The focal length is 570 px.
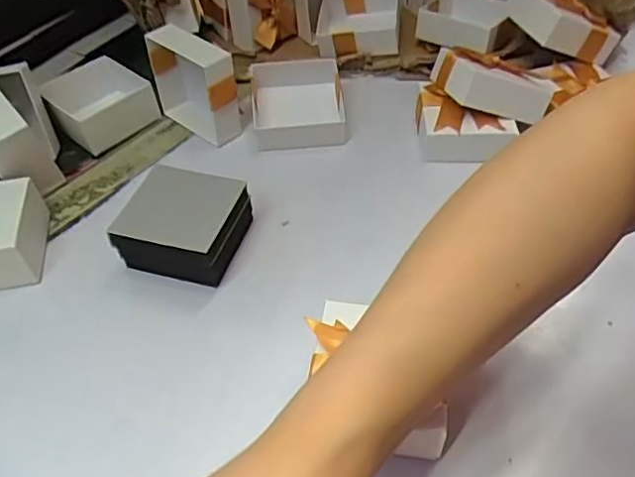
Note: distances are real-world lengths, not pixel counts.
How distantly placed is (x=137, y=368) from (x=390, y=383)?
195mm

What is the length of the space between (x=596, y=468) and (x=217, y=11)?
475 mm

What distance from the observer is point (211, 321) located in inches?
13.79

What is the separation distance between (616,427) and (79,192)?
0.384 meters

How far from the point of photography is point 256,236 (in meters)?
0.396

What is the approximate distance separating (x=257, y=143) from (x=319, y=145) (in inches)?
1.95

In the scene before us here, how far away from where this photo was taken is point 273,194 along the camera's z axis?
1.375ft

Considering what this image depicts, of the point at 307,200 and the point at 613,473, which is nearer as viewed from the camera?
the point at 613,473

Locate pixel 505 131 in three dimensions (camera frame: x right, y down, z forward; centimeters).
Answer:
(14.3, -8.1, 43.1)

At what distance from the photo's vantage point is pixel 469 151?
440mm

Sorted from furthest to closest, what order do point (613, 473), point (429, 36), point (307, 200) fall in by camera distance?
point (429, 36), point (307, 200), point (613, 473)

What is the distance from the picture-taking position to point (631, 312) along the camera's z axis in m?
0.344

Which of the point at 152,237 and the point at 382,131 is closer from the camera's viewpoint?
the point at 152,237

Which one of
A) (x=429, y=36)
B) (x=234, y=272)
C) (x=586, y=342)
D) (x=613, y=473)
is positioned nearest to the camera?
(x=613, y=473)

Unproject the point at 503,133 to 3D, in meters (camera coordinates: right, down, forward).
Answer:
(0.141, -0.079, 0.429)

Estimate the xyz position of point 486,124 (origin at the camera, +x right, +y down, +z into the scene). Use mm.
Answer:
(128, -86, 429)

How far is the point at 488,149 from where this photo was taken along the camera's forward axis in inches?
17.24

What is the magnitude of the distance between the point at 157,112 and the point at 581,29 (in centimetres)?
35.4

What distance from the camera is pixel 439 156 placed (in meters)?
0.447

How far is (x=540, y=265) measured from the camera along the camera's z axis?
211mm

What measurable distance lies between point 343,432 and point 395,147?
0.319 metres

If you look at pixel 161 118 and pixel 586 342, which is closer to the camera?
pixel 586 342

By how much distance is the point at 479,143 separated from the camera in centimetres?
43.4
